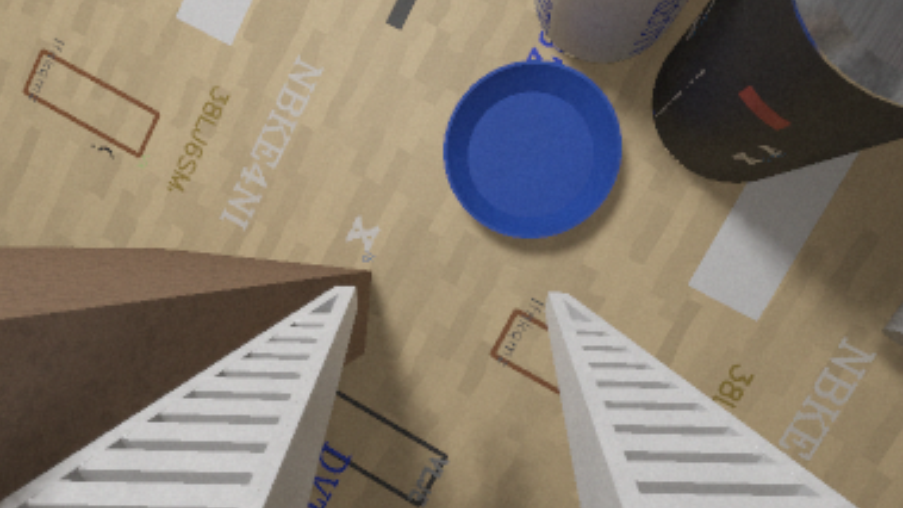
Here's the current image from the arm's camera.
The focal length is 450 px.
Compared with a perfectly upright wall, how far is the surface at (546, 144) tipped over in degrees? 90
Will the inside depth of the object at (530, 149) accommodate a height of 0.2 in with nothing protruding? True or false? True.
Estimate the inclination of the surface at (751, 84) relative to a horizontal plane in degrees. 90
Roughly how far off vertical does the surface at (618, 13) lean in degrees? 0
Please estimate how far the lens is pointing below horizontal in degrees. 82
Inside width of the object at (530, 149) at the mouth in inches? 3.0
